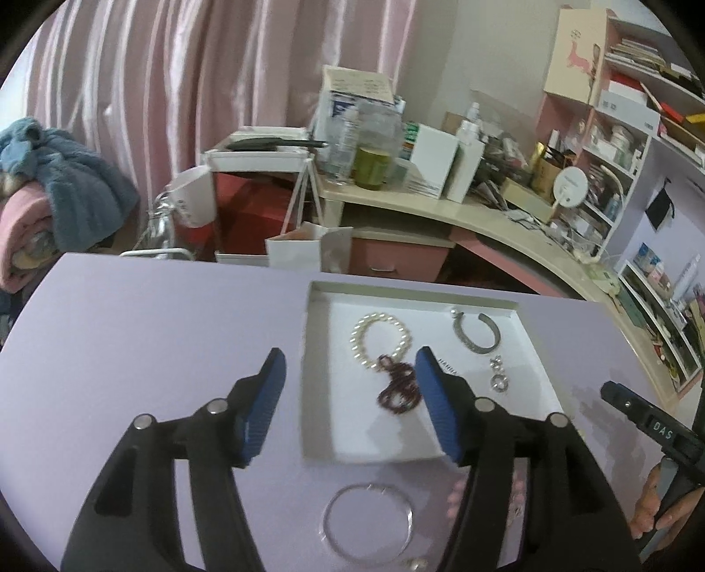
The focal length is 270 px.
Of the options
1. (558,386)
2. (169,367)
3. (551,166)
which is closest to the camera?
(169,367)

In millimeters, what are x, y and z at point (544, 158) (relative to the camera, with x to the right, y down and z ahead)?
(835, -559, 847)

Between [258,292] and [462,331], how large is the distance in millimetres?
246

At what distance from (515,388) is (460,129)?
88.4 cm

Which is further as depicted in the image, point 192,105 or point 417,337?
point 192,105

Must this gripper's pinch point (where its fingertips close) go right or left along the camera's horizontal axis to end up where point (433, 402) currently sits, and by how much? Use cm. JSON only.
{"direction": "right", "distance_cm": 3.0}

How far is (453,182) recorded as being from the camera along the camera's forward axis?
0.692 metres

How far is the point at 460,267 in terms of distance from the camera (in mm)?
1036

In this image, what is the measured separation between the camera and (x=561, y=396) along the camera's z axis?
0.236 m

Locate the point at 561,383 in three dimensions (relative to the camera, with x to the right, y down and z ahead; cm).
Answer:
(28.8, 13.2, 27.1)

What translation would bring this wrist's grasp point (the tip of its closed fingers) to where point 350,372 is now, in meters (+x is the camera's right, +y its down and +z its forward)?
(0.000, 0.045, 0.115)

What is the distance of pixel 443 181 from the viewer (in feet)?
2.189

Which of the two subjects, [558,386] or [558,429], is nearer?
[558,429]

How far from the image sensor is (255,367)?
23.0 cm

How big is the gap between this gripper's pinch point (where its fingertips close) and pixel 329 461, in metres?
0.112

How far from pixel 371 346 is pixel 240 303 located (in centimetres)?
14.9

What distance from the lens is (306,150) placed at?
1.696ft

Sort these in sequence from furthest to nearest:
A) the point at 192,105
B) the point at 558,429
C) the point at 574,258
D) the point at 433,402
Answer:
1. the point at 574,258
2. the point at 192,105
3. the point at 433,402
4. the point at 558,429

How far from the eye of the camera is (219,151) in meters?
0.443

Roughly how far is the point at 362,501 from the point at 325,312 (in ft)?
0.645

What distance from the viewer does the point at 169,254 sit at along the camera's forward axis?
0.599 metres

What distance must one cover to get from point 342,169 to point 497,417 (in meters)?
0.613

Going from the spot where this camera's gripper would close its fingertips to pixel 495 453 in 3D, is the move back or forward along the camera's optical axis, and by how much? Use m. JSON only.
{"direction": "back", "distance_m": 0.077}

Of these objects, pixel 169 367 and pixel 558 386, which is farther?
pixel 558 386

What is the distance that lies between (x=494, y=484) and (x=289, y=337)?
0.783 ft

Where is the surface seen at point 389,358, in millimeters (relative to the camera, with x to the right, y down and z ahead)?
(36, 69, 254)

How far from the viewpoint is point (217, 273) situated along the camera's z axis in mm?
309
